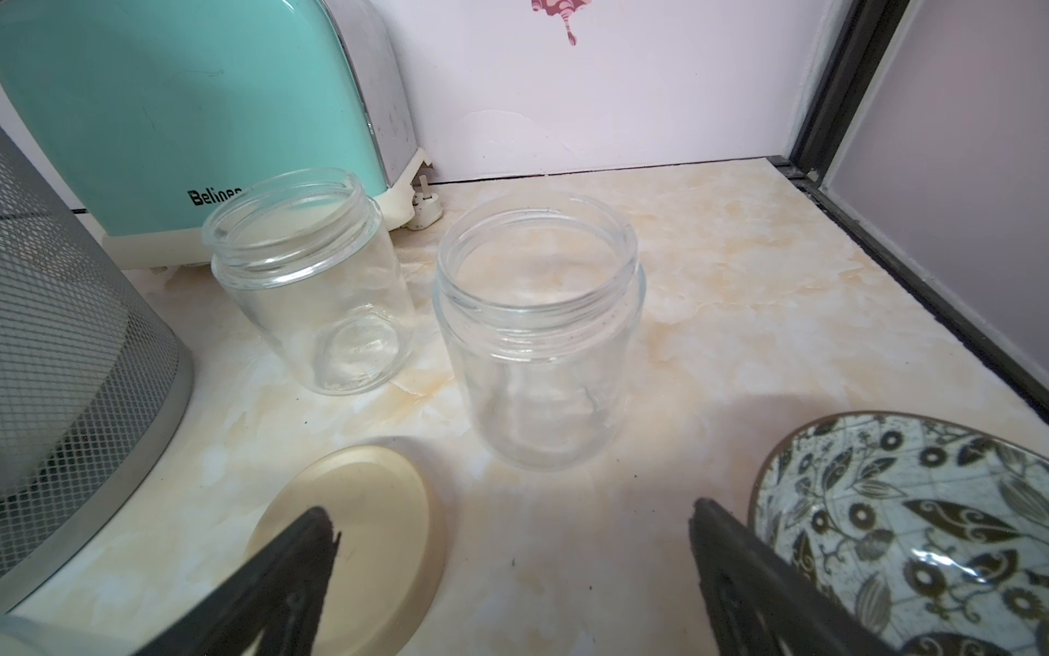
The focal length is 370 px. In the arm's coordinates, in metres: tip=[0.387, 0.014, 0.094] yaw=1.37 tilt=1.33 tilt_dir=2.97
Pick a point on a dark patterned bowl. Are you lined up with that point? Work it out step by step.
Dark patterned bowl: pixel (908, 527)
Where the gripper would land if it went straight down: (532, 615)
Gap right in the image ≈ 0.142 m
Gap up in the image ≈ 0.019 m
Image right, in the arm's axes = (cos(yaw), sin(yaw)) = (cos(1.37), sin(1.37)) = (0.199, 0.980)
Image up, in the arm's axes = (-sin(yaw), cos(yaw)) = (-0.980, 0.199)
Move = gap right × image right + gap up × image up = 0.142 × (0.199, 0.980) + 0.019 × (-0.980, 0.199) = (0.010, 0.143) m
New position = tip + move = (0.387, 0.014) + (0.010, 0.143) = (0.397, 0.157) m
Distance to move = √(0.010² + 0.143²) = 0.143 m
Lined up (within 0.02 m)? 0.143 ≥ 0.02, so no
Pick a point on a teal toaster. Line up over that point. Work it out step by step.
Teal toaster: pixel (170, 113)
Where the gripper would land if it went straight down: (532, 615)
Gap right in the image ≈ -0.248 m
Gap up in the image ≈ 0.250 m
Image right, in the arm's axes = (cos(yaw), sin(yaw)) = (cos(1.37), sin(1.37)) = (0.199, 0.980)
Image up, in the arm's axes = (-sin(yaw), cos(yaw)) = (-0.980, 0.199)
Move = gap right × image right + gap up × image up = -0.248 × (0.199, 0.980) + 0.250 × (-0.980, 0.199) = (-0.294, -0.193) m
New position = tip + move = (0.387, 0.014) + (-0.294, -0.193) = (0.093, -0.179) m
Distance to move = √((-0.294)² + (-0.193)²) = 0.352 m
Lined up to begin with (within 0.02 m)? 0.352 ≥ 0.02, so no
